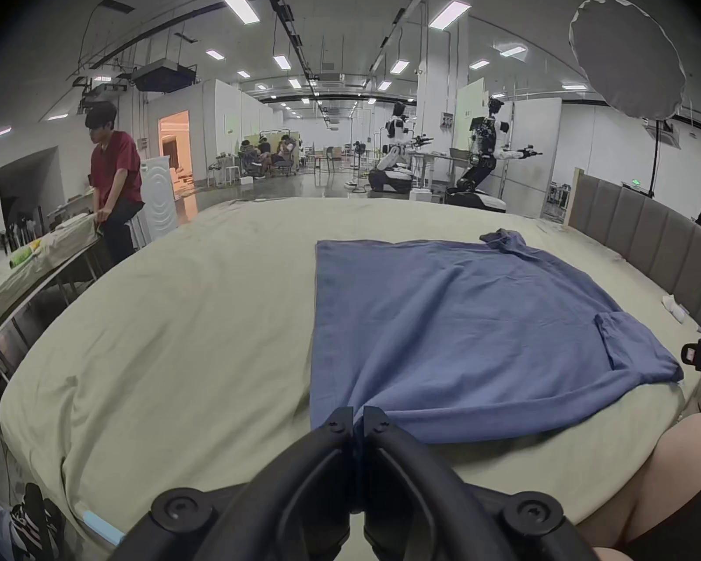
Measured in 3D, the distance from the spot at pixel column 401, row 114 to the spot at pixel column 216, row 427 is 179 inches.
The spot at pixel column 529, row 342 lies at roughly 10 inches from the camera.
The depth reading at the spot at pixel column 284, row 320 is 12 inches.
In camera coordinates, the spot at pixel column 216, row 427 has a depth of 7 inches.
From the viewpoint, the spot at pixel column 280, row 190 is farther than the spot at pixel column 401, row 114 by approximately 38 inches.
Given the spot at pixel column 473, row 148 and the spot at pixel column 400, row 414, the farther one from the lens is the spot at pixel column 473, row 148.
